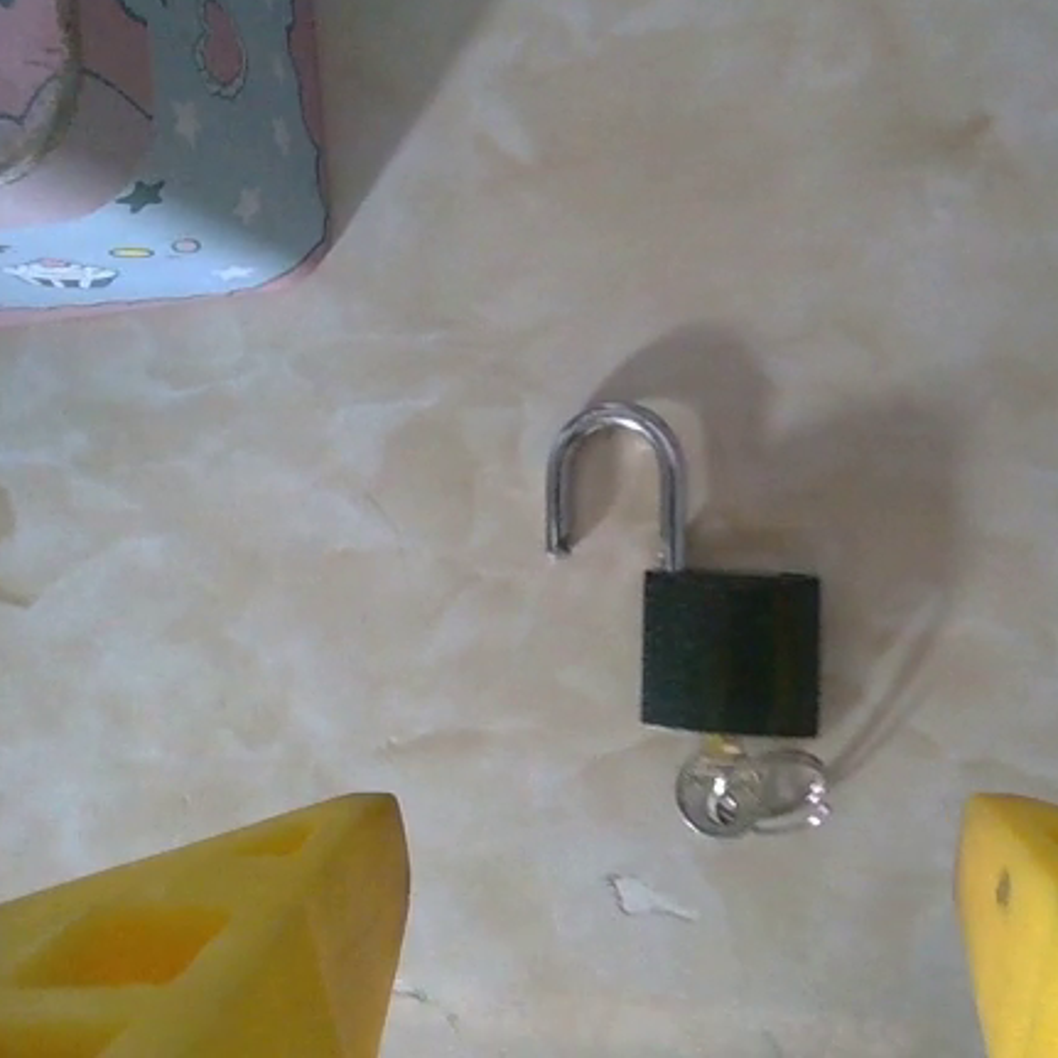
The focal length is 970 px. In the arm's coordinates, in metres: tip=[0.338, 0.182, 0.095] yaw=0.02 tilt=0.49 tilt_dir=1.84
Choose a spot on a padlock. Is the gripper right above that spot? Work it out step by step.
Padlock: pixel (730, 651)
Spot straight below the gripper: (733, 694)
Offset right in the image ~ 0.000 m
Offset up in the image ~ 0.007 m
Image right, in the arm's axes = (cos(yaw), sin(yaw)) = (cos(0.02), sin(0.02)) = (1.000, 0.020)
Image up, in the arm's axes = (-sin(yaw), cos(yaw)) = (-0.020, 1.000)
Move = offset right * image right + offset up * image up = 0.000 * (1.000, 0.020) + 0.007 * (-0.020, 1.000) = (0.000, 0.007) m
Goal = tip + move = (0.338, 0.182) + (0.000, 0.007) = (0.338, 0.189) m
Distance to move = sqrt(0.000**2 + 0.007**2) = 0.007 m
Lined up (within 0.02 m)? 0.007 < 0.02, so yes
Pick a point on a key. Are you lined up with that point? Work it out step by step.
Key: pixel (749, 794)
Spot straight below the gripper: (733, 694)
Offset right in the image ~ 0.003 m
Offset up in the image ~ -0.021 m
Image right, in the arm's axes = (cos(yaw), sin(yaw)) = (cos(0.02), sin(0.02)) = (1.000, 0.020)
Image up, in the arm's axes = (-sin(yaw), cos(yaw)) = (-0.020, 1.000)
Move = offset right * image right + offset up * image up = 0.003 * (1.000, 0.020) + (-0.021) * (-0.020, 1.000) = (0.003, -0.021) m
Goal = tip + move = (0.338, 0.182) + (0.003, -0.021) = (0.341, 0.161) m
Distance to move = sqrt(0.003**2 + (-0.021)**2) = 0.021 m
Lined up (within 0.02 m)? 0.021 >= 0.02, so no
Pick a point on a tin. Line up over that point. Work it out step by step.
Tin: pixel (87, 101)
Spot straight below the gripper: (733, 694)
Offset right in the image ~ -0.076 m
Offset up in the image ~ 0.084 m
Image right, in the arm's axes = (cos(yaw), sin(yaw)) = (cos(0.02), sin(0.02)) = (1.000, 0.020)
Image up, in the arm's axes = (-sin(yaw), cos(yaw)) = (-0.020, 1.000)
Move = offset right * image right + offset up * image up = -0.076 * (1.000, 0.020) + 0.084 * (-0.020, 1.000) = (-0.078, 0.082) m
Goal = tip + move = (0.338, 0.182) + (-0.078, 0.082) = (0.260, 0.264) m
Distance to move = sqrt((-0.078)**2 + 0.082**2) = 0.113 m
Lined up before moving (within 0.02 m)? 0.113 >= 0.02, so no
